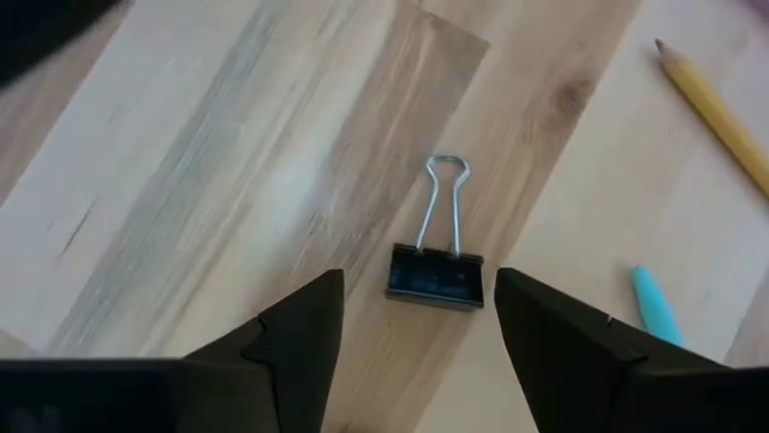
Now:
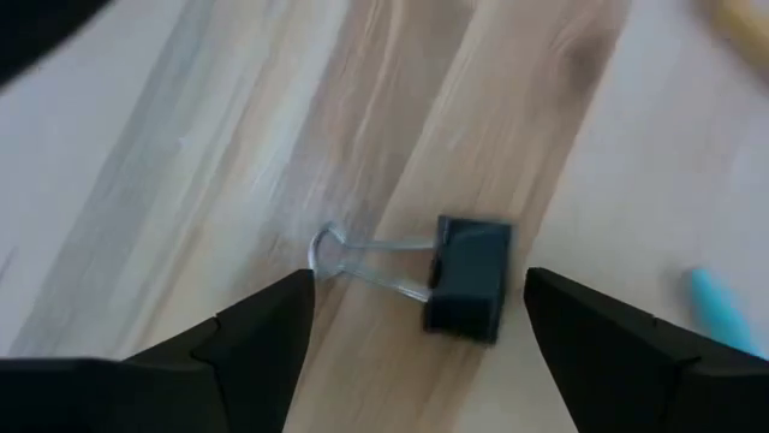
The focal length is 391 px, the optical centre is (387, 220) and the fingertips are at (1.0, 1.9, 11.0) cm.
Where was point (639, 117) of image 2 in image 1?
[609, 145]
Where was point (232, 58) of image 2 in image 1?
[287, 69]
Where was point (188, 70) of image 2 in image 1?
[249, 73]
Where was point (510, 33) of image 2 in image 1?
[515, 69]
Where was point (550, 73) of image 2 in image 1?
[544, 104]
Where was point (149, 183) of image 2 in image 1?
[210, 162]
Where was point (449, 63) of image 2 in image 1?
[465, 88]
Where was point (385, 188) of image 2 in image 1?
[405, 182]
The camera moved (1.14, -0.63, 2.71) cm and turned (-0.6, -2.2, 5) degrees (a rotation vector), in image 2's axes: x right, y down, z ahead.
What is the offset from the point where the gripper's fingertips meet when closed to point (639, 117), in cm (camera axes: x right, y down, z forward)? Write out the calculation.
Same point in image 1: (609, 145)
Lens distortion: small
Without the rotation = (609, 145) rotated by (0.6, 2.2, -5) degrees = (622, 119)
Disparity in x = 622 - 639 = -17 px
Pixels from centre = 622 - 387 = 235 px
Depth = (focal length * move right - pixels from centre * move ahead) / disparity = (391 * 1.14 - 235 * 2.71) / (-17) = (445.74 - 636.85) / (-17) = -191.11 / (-17) = 11.2 cm
Right of the camera = (x - centre x) * depth / focal length = (639 - 387) * 11.2 / 391 = 7.2 cm
Down from the camera = (y - centre y) * depth / focal length = (117 - 220) * 11.2 / 391 = -3.0 cm
From the fingertips = (right, down, depth) - fingertips = (7.2, -3.0, 11.2) - (1.0, 1.9, 11.0) = (6.2, -4.9, 0.2) cm
Between the fingers? no
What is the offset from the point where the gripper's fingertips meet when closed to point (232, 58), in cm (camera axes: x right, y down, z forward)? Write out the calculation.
Same point in image 1: (287, 69)
Lens distortion: small
Without the rotation = (287, 69) rotated by (0.6, 2.2, -5) degrees = (290, 74)
Disparity in x = 290 - 232 = 58 px
Pixels from centre = 290 - 387 = -97 px
Depth = (focal length * move right - pixels from centre * move ahead) / disparity = (391 * 1.14 - (-97) * 2.71) / 58 = (445.74 - (-262.87)) / 58 = 708.61 / 58 = 12.2 cm
Right of the camera = (x - centre x) * depth / focal length = (232 - 387) * 12.2 / 391 = -4.8 cm
Down from the camera = (y - centre y) * depth / focal length = (58 - 220) * 12.2 / 391 = -5.1 cm
From the fingertips = (right, down, depth) - fingertips = (-4.8, -5.1, 12.2) - (1.0, 1.9, 11.0) = (-5.8, -7.0, 1.2) cm
Between the fingers? no
